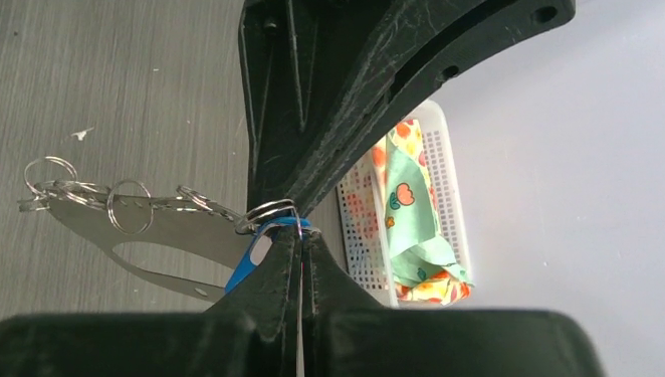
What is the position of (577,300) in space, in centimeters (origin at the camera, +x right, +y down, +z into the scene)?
(37.3, 17.1, 68.0)

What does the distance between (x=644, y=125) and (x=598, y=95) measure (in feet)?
0.273

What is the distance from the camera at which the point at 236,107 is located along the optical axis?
0.577 meters

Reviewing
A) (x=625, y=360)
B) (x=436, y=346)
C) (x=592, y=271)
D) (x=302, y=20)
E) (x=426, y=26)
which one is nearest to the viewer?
(x=436, y=346)

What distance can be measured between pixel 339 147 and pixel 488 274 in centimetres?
70.7

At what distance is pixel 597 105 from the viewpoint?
71.2 cm

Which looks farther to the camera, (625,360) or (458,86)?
(458,86)

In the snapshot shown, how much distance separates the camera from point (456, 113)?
0.878 m

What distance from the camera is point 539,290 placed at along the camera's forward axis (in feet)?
2.351

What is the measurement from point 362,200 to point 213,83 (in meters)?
0.266

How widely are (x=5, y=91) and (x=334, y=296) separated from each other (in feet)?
1.394

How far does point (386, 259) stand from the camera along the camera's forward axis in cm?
60.6

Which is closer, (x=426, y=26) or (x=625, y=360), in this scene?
(x=426, y=26)

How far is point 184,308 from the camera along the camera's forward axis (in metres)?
0.474

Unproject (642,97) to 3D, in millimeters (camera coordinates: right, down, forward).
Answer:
(468, -138, 673)

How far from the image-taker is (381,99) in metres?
0.141

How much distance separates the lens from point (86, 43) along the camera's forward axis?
0.435 m

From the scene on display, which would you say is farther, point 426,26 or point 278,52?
point 278,52

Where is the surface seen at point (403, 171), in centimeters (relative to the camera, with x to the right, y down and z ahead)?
(9.7, -2.4, 60.9)

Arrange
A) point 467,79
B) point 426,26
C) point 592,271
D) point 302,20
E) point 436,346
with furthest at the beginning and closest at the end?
point 467,79, point 592,271, point 302,20, point 426,26, point 436,346

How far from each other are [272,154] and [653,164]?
698 mm

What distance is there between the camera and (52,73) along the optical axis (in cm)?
40.6

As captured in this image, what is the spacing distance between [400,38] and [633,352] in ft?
2.278
